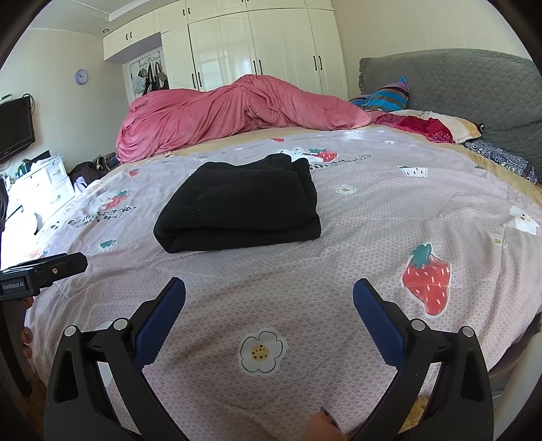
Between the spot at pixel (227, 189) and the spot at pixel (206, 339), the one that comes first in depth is the spot at pixel (206, 339).
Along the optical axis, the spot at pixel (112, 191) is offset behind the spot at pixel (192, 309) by 38.7 cm.
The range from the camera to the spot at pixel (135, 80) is 230.6 cm.
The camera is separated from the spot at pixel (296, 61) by 212.7 cm.
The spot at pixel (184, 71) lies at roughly 204.1 cm from the camera.
